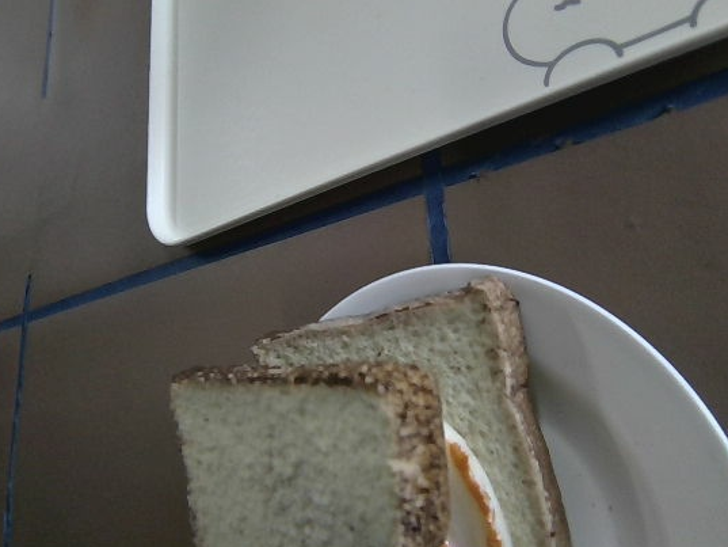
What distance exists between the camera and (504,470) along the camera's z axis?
0.673 feet

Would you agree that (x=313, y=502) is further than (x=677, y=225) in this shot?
No

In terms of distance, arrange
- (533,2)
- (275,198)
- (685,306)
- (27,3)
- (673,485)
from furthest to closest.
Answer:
(27,3), (275,198), (533,2), (685,306), (673,485)

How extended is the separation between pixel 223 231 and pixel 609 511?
0.243m

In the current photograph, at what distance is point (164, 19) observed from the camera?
44.3cm

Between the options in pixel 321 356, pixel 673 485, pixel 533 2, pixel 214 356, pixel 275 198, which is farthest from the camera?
pixel 214 356

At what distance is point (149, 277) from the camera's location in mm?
410

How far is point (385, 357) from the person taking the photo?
0.227 meters

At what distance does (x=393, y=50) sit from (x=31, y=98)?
0.429 metres

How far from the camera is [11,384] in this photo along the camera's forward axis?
50.5 cm

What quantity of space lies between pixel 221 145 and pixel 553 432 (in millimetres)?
261

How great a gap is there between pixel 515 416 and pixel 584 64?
0.140m

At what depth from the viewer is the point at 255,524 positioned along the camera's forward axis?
147 millimetres

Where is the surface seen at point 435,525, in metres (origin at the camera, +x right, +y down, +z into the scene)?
(0.015, 0.053, 0.133)

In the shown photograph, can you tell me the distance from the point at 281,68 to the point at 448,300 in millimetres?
211

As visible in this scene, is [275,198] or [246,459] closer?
[246,459]

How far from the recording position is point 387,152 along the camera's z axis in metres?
0.300

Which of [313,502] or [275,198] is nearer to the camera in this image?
[313,502]

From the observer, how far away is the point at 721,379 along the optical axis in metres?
0.202

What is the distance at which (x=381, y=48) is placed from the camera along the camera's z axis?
31.5cm

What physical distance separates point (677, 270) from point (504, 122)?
0.305 ft

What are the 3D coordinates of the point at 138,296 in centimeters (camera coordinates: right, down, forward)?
(-14.9, 1.5, 41.3)

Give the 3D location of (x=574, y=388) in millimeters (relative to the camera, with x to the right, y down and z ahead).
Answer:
(70, 38, 212)
